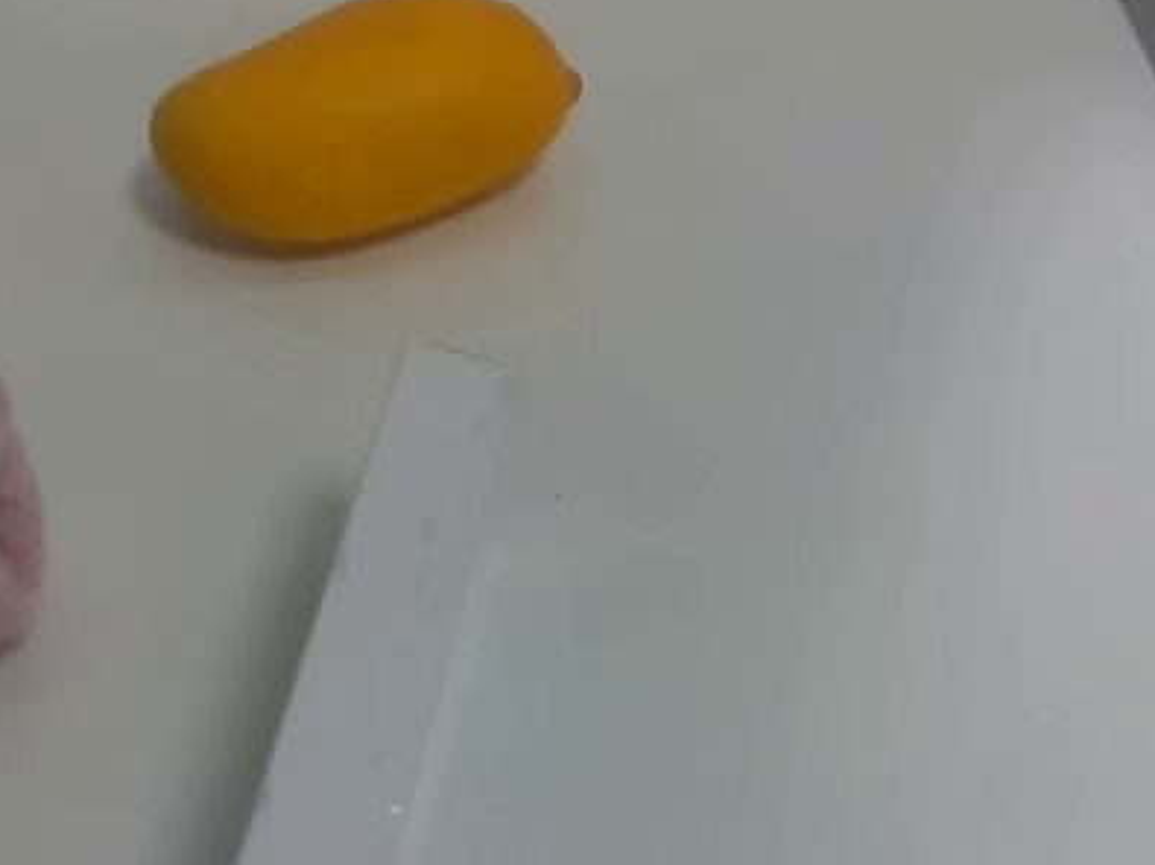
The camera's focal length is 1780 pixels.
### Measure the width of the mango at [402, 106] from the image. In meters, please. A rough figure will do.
about 0.06 meters

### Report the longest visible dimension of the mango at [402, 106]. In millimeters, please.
about 118 millimeters

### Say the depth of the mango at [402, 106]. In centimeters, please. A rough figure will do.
about 51 centimeters

